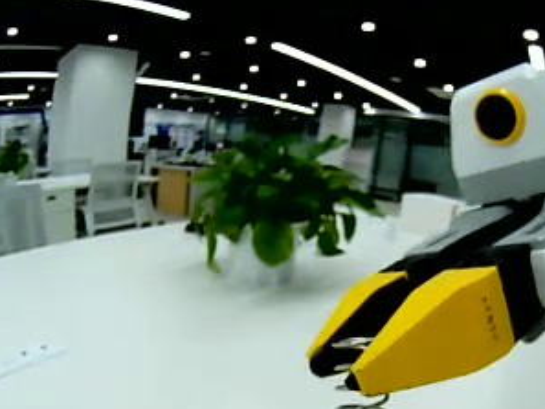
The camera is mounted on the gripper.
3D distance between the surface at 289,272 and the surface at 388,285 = 26.0 inches
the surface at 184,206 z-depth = 174.3 inches
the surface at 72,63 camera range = 189.9 inches
